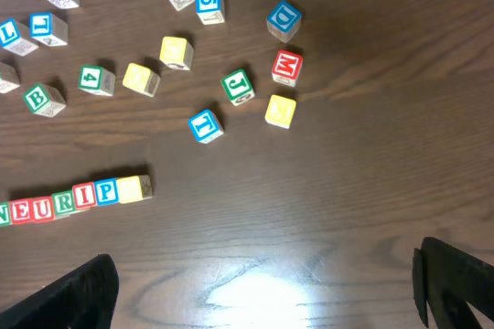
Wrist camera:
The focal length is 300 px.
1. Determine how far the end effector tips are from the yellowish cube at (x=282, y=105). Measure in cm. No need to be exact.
Roughly 27 cm
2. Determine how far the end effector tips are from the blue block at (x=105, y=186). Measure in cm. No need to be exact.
Roughly 33 cm
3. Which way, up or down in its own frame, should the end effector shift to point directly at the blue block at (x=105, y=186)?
Down
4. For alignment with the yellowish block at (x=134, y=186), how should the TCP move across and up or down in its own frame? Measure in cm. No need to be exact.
15 cm to the left; 11 cm down
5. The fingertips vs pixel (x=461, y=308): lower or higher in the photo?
Higher
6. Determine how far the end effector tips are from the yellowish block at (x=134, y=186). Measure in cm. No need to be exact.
Roughly 31 cm
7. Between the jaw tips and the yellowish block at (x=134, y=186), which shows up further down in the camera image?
The jaw tips
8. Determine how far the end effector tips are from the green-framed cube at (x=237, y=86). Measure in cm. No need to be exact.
Roughly 29 cm
